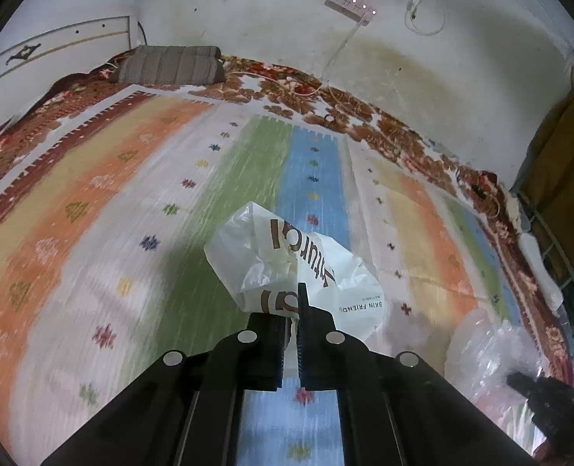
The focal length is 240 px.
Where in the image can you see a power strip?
(352, 3)

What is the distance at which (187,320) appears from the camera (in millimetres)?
197

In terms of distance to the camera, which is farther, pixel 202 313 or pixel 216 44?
pixel 216 44

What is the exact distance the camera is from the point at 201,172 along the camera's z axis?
342 mm

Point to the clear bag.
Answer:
(483, 349)

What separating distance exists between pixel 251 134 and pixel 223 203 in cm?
23.8

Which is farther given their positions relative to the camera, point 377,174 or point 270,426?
point 377,174

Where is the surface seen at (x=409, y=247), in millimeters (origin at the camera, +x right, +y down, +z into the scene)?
(219, 26, 385)

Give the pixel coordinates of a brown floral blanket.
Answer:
(364, 111)

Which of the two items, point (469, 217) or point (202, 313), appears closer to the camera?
point (202, 313)

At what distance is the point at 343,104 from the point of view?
2.536 ft

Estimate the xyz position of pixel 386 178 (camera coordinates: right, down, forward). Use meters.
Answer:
(0.246, -0.137, 0.543)

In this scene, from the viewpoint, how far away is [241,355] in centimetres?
6.6

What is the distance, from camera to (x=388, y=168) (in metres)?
0.597

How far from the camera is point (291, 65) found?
77.4cm

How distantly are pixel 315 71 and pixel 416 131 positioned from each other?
494mm

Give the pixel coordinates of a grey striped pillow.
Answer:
(171, 65)

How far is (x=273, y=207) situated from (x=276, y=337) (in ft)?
0.900

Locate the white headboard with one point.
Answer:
(55, 49)

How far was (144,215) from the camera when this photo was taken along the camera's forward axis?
0.837ft

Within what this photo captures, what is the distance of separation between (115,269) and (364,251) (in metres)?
0.326

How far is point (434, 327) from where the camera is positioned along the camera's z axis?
0.280 metres
